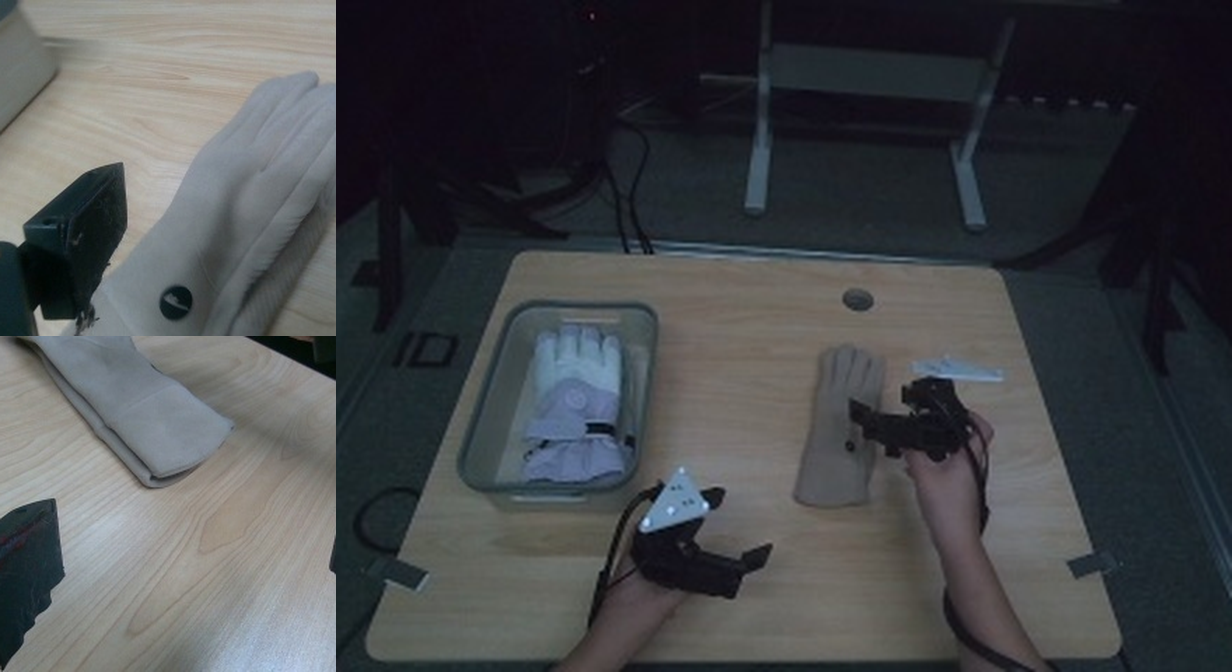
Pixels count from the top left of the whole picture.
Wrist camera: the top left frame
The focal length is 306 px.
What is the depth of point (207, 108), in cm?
25.5
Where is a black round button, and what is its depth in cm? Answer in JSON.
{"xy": [175, 301], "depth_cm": 13.7}
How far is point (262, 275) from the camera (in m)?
0.158
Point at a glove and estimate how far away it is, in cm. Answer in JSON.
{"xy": [254, 189], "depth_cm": 16.4}
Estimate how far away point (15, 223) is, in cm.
22.8
